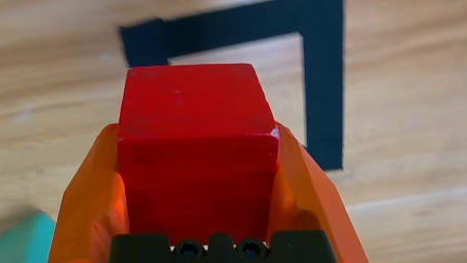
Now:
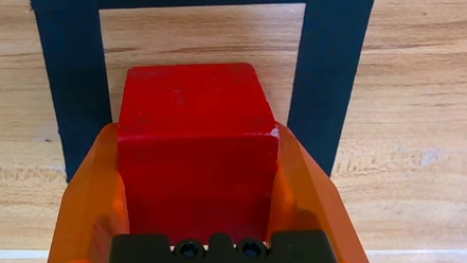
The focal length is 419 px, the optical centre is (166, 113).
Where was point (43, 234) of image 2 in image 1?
hidden
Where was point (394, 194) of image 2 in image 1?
[393, 154]
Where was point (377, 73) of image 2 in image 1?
[358, 70]
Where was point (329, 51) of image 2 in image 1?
[323, 61]
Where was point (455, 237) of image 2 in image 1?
[449, 180]
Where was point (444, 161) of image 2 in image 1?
[423, 123]
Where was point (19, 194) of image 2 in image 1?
hidden
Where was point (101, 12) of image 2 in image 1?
[170, 61]
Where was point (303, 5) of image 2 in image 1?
[299, 35]
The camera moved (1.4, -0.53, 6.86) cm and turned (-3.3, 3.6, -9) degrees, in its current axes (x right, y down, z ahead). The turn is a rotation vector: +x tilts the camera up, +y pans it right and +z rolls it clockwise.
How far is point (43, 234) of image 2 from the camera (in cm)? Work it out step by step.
Match in image 1: hidden, so can't triangulate
Depth by eye: about 18.1 cm
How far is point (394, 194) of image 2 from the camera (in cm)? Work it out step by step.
Match in image 1: (393, 154)
Lens distortion: small
With the camera's turn undone = (393, 154) rotated by (3.3, -3.6, 9) degrees = (352, 161)
Parallax in x = 352 - 394 = -42 px
Pixels from centre = 352 - 166 = 186 px
Depth = (focal length * move right - pixels from centre * move ahead) / parallax = (419 * 1.4 - 186 * 6.86) / (-42) = (586.6 - 1275.96) / (-42) = -689.36 / (-42) = 16.4 cm
